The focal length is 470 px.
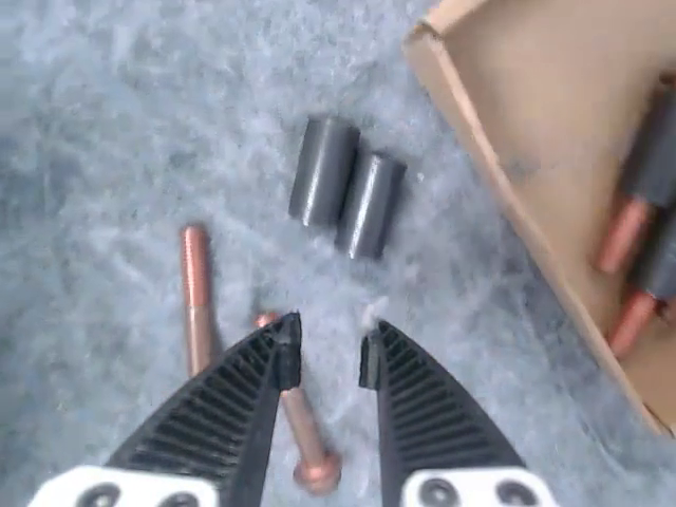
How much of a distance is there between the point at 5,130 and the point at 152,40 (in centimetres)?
6.0

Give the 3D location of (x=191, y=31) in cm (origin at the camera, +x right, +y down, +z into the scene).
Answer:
(-5.2, -7.4, 15.8)

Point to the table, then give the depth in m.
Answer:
[95,128], 0.163 m

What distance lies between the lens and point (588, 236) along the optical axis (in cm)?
17.3

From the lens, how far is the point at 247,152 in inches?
6.53

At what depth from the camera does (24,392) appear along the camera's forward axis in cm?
18.1

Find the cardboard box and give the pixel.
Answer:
(475, 116)

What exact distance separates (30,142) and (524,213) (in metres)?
0.163

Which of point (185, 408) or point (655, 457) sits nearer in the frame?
point (185, 408)

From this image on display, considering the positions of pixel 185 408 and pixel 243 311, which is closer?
pixel 185 408

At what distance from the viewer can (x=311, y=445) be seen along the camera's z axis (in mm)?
186

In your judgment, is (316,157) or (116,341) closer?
(316,157)

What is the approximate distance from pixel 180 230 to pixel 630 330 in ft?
0.549

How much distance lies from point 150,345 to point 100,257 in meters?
0.037

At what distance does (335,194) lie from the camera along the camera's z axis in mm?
156

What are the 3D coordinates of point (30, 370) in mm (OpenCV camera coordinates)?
(-120, 44, 179)

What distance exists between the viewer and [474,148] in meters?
0.142

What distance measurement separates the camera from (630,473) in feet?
0.641

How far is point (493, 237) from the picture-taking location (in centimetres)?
17.4
